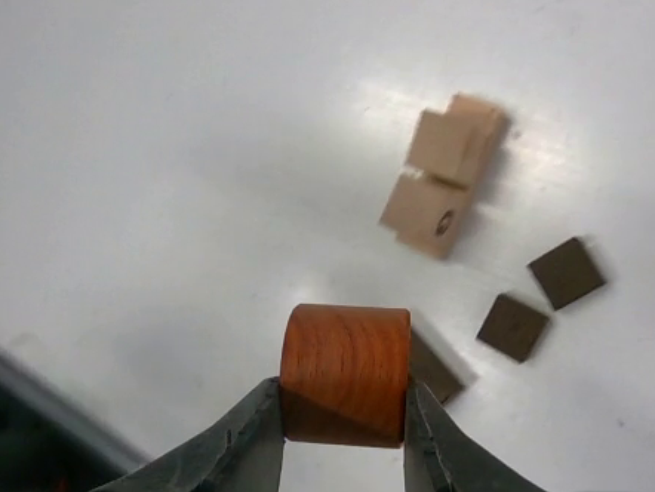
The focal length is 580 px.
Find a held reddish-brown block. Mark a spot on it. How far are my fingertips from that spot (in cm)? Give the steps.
Where the fingertips would meet: at (343, 395), depth ~ 14.9 cm
Held reddish-brown block: at (346, 371), depth ~ 14.0 cm
Forward = object depth - fingertip depth = 14.0 - 14.9 = -0.9 cm
Right of the fingertips ~ 0.1 cm
Down from the fingertips ~ -0.7 cm
Total distance = sqrt(forward**2 + right**2 + down**2) = sqrt((-0.9)**2 + 0.1**2 + (-0.7)**2) = 1.1 cm
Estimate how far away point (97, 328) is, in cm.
48.6
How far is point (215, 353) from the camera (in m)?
0.432
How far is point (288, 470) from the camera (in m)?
0.413
